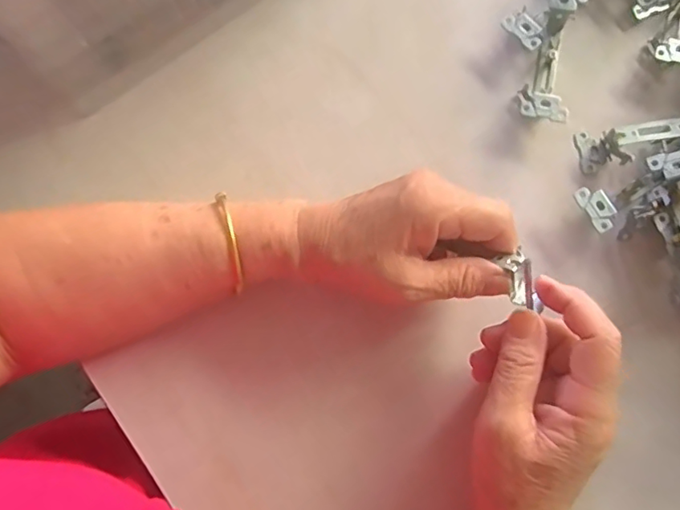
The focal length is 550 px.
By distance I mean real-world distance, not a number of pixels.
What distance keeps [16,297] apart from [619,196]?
0.393 metres

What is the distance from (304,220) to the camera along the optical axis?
1.090ft

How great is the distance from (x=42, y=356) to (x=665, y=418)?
40.7cm

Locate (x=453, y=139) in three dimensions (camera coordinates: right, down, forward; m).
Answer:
(0.085, -0.086, 0.401)

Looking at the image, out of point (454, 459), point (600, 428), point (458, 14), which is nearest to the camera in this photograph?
point (600, 428)

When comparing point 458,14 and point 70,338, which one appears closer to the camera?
point 70,338

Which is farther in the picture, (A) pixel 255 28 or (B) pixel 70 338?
(A) pixel 255 28

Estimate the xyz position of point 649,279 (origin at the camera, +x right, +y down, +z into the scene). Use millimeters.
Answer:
(214, 16, 360)

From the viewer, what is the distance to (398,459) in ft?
1.150

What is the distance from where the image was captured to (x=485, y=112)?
0.404 meters

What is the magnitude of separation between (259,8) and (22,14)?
0.166m

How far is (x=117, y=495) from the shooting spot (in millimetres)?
270

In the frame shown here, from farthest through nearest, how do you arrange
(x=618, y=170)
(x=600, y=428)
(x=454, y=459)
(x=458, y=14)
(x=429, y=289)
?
(x=458, y=14)
(x=618, y=170)
(x=454, y=459)
(x=429, y=289)
(x=600, y=428)

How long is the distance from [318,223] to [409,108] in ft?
0.464

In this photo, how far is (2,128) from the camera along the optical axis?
437mm

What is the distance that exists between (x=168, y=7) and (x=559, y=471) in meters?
0.386

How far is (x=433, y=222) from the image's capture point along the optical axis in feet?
0.980

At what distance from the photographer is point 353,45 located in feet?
1.416

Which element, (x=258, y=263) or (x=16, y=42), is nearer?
(x=258, y=263)

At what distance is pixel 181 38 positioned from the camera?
0.447 metres

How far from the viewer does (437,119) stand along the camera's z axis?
0.407 meters

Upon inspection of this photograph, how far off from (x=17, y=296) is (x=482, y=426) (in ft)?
0.900

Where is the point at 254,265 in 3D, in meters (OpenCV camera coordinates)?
(-0.050, 0.006, 0.336)
